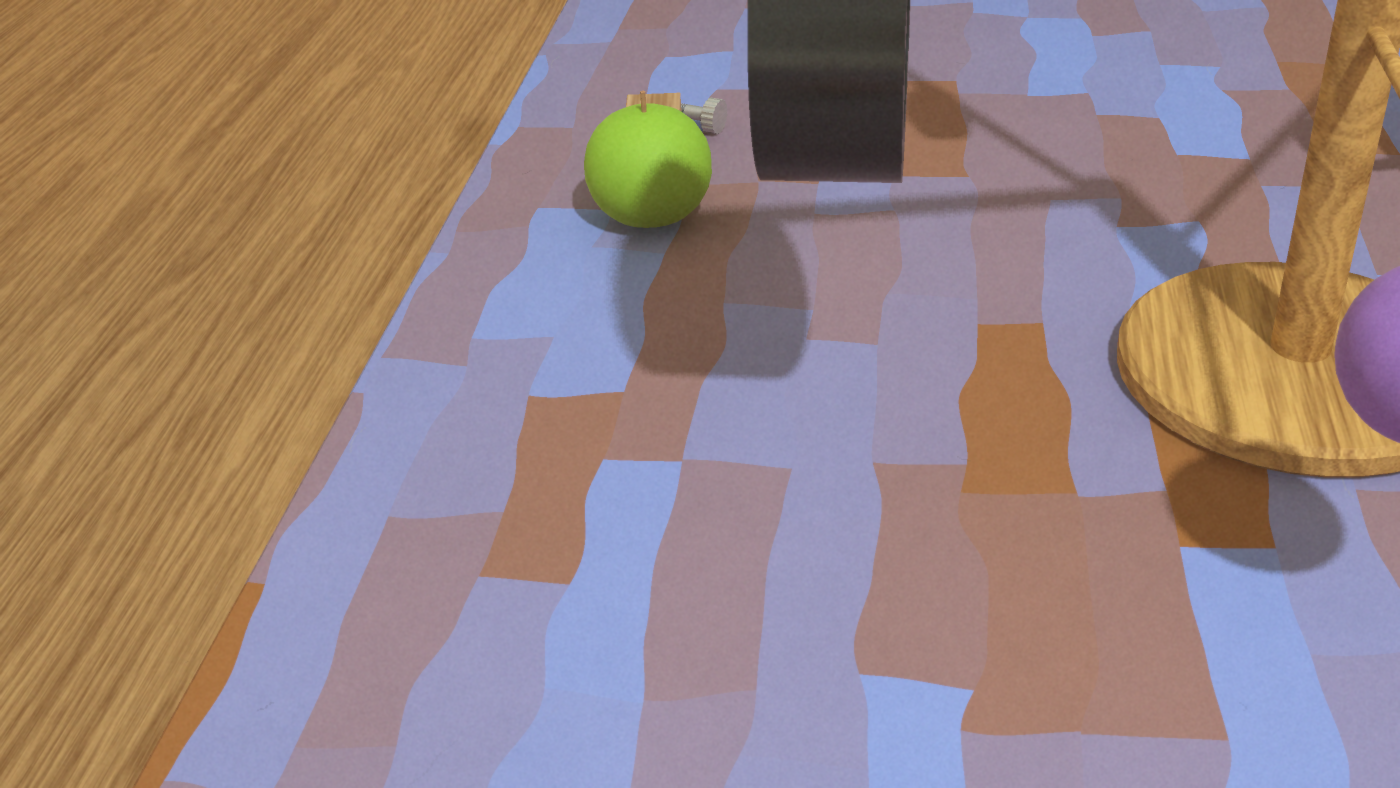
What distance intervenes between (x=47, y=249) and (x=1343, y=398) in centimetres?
201.7

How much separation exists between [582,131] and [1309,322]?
41.4 centimetres

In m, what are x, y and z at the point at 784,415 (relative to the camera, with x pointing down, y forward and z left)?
(0.009, 0.633, -0.035)

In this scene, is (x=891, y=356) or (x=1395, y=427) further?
(x=891, y=356)

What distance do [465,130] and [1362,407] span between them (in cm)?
215.1

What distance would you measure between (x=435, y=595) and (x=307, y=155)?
200.4cm

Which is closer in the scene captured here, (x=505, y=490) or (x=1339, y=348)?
(x=1339, y=348)

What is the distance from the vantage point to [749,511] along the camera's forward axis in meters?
0.584

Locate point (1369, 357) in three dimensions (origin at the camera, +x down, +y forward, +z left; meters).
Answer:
(-0.010, 0.445, -0.192)

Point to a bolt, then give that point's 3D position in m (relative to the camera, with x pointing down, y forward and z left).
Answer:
(708,114), at (-0.152, 0.842, -0.005)

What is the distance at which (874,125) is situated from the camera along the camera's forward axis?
48.6 cm

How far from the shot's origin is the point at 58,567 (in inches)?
64.51

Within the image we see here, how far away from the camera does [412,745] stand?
0.495 meters

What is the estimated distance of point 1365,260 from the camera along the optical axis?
71.2 cm

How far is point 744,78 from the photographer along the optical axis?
914 mm

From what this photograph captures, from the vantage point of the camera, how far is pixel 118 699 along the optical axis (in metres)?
1.474

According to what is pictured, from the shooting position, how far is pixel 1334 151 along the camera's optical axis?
0.572 metres
